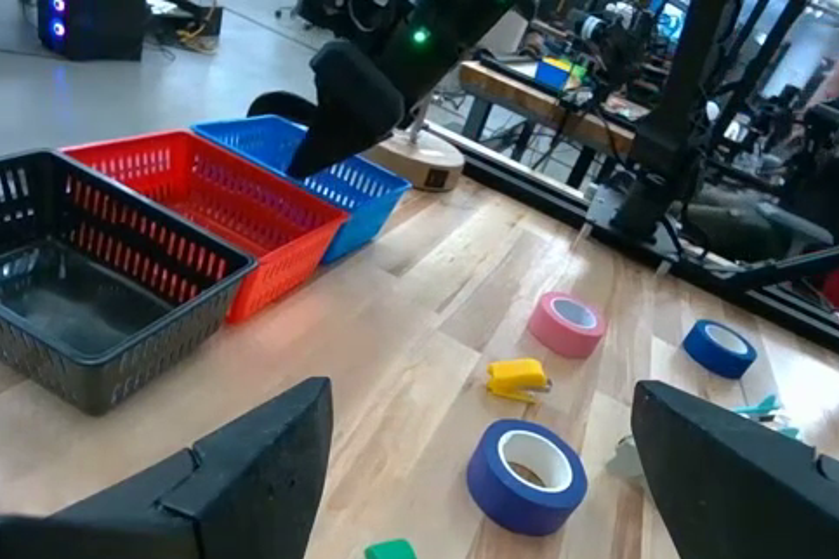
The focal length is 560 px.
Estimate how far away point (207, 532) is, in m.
0.060
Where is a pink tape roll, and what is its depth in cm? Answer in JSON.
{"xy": [567, 327], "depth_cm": 45.4}
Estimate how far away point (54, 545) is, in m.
0.040
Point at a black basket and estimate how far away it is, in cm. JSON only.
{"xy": [70, 276], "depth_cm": 33.7}
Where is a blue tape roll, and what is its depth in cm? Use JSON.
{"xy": [528, 509], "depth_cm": 28.5}
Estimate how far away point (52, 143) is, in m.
2.231
